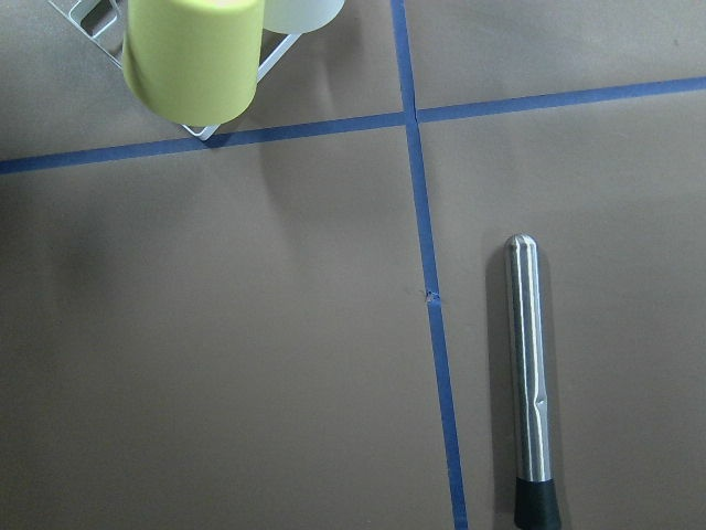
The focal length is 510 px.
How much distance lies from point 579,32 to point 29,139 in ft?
1.365

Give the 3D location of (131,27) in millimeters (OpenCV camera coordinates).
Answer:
(-108, -117, 249)

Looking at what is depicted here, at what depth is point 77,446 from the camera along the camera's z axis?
376 millimetres

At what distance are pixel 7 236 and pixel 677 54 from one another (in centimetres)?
51.7

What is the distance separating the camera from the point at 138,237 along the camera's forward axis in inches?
14.86

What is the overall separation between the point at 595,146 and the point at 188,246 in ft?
1.019

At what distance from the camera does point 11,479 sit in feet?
1.231

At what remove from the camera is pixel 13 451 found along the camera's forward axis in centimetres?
37.5

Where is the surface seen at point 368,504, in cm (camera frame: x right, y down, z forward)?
(1.1, 17.4, 37.8)

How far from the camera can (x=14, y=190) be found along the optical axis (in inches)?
14.84

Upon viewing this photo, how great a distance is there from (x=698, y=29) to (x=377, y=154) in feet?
0.852

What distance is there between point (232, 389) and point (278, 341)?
49mm

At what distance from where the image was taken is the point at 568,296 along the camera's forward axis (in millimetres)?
380

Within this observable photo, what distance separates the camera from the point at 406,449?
0.378 metres

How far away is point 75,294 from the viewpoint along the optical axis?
0.377 metres

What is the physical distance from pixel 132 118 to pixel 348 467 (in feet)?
0.990

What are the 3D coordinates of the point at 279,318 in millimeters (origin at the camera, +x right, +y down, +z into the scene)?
(-55, 37, 378)

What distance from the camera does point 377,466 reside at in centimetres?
37.8
